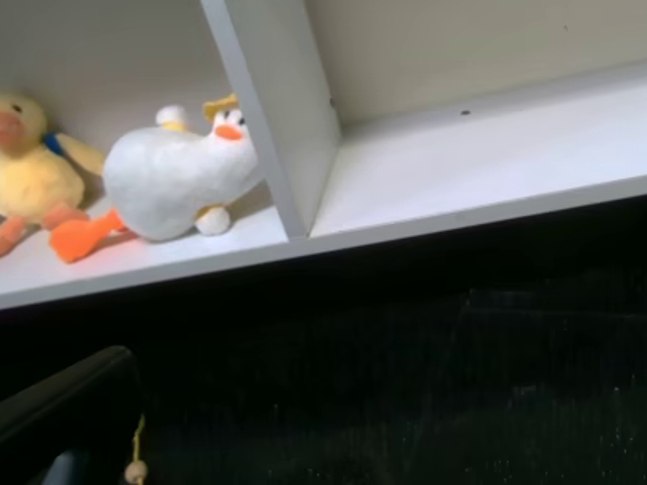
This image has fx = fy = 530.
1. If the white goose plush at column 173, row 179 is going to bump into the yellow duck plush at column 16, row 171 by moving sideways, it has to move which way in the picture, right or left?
Left.
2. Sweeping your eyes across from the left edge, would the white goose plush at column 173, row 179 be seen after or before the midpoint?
Before.
